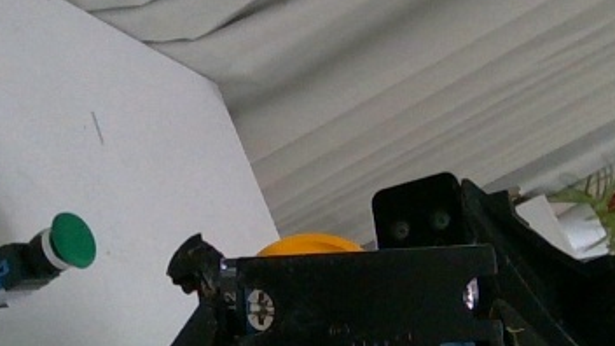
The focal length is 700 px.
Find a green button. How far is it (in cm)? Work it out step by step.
Position in the image: (72, 240)
Edges: (73, 214), (73, 264)
Size in the image = 264 - 214 = 50 px
True size ~ 3.3 cm
Distance from the camera = focal length * true size / size in the image = 700 * 3.3 / 50 = 46.2 cm
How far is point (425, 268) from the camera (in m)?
0.089
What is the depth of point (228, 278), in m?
0.090
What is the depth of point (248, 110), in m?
1.097
